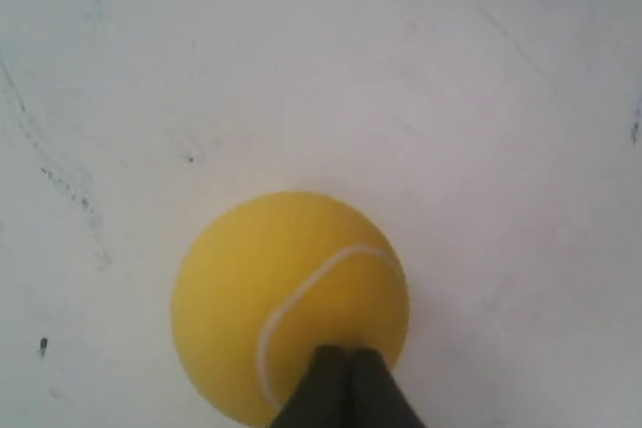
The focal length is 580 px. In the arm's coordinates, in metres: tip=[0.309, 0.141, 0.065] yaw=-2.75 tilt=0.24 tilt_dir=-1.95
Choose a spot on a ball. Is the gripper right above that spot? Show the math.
Ball: at (288, 306)
Spot straight below the gripper: (311, 311)
Gap right in the picture ≈ -0.011 m
Gap up in the picture ≈ 0.015 m
Picture right, in the arm's axes = (cos(yaw), sin(yaw)) = (cos(-2.75), sin(-2.75)) = (-0.924, -0.382)
Picture up, in the arm's axes = (-sin(yaw), cos(yaw)) = (0.382, -0.924)
Move = gap right * picture right + gap up * picture up = -0.011 * (-0.924, -0.382) + 0.015 * (0.382, -0.924) = (0.016, -0.010) m
Target = tip + move = (0.309, 0.141) + (0.016, -0.010) = (0.325, 0.131) m
Length of the move = sqrt(0.016^2 + (-0.010)^2) = 0.019 m
Lined up (within 0.02 m)? 0.019 < 0.02, so yes
